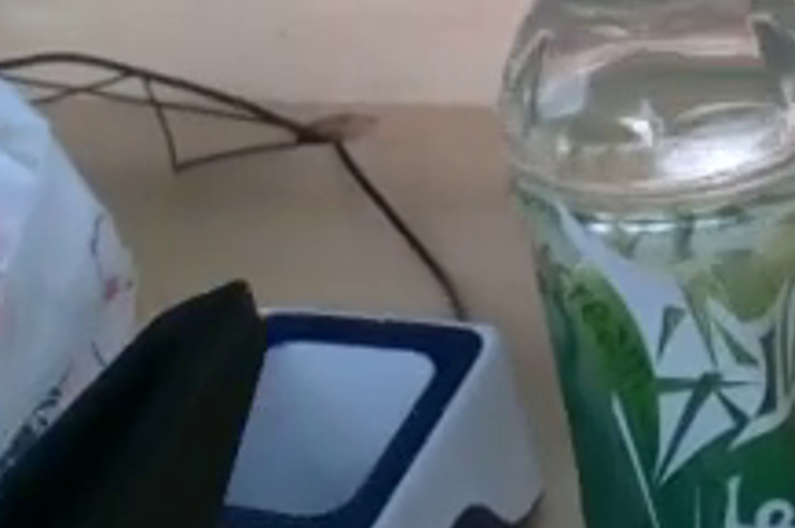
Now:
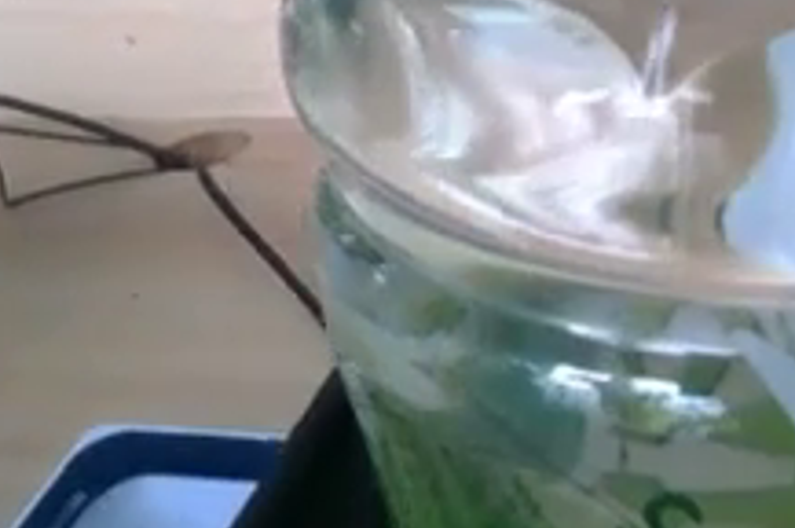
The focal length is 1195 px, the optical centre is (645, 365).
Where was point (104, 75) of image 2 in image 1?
[257, 64]
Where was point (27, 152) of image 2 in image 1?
[193, 125]
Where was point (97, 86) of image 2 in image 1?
[250, 73]
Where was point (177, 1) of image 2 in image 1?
[321, 3]
